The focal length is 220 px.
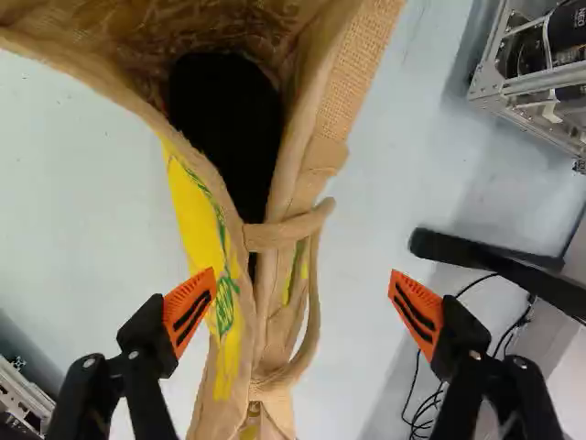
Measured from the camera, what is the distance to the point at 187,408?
533 mm

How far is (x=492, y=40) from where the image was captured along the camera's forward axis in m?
0.346

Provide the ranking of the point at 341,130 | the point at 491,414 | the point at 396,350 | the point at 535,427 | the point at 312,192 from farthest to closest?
1. the point at 491,414
2. the point at 396,350
3. the point at 312,192
4. the point at 341,130
5. the point at 535,427

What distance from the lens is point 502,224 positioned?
58.4 centimetres

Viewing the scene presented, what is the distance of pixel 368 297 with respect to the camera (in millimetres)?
555

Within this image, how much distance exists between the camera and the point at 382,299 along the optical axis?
0.568m

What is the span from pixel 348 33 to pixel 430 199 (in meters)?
0.494

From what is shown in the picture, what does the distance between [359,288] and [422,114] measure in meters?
0.403

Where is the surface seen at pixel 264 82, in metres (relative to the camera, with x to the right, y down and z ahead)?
(-0.058, -0.226, 0.339)

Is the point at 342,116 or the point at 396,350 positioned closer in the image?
the point at 342,116

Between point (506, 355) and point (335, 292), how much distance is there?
2.561 feet

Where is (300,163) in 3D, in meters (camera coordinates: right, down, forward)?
(0.000, -0.037, 0.126)

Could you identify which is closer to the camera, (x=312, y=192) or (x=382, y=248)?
(x=312, y=192)

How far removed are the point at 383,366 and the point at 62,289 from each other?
0.788 meters

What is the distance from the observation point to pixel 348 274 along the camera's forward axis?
1.702ft

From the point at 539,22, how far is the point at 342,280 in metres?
0.539

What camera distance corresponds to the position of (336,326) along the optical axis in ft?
1.844

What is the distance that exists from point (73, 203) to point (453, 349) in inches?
20.30

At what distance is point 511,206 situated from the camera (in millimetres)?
573

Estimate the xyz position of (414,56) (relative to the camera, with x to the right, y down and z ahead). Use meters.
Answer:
(0.208, -0.317, 0.398)

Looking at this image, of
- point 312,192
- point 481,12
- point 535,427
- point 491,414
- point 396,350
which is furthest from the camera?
point 491,414

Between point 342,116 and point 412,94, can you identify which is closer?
point 342,116

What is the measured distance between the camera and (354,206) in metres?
0.467
